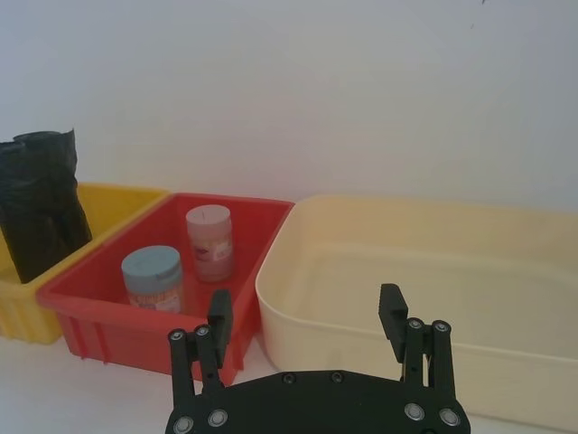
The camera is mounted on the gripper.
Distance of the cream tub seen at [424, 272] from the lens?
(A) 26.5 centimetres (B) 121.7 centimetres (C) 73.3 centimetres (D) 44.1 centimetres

(D)

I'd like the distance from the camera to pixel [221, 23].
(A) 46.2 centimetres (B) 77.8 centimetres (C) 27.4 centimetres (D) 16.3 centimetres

(A)

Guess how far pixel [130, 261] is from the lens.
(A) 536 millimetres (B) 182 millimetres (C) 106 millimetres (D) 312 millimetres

(D)

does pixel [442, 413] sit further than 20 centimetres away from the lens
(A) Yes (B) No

(B)

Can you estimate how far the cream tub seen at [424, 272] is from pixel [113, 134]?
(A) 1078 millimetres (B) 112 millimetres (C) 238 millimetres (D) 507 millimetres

(D)

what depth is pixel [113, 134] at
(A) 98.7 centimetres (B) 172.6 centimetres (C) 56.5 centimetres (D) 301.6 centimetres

(C)

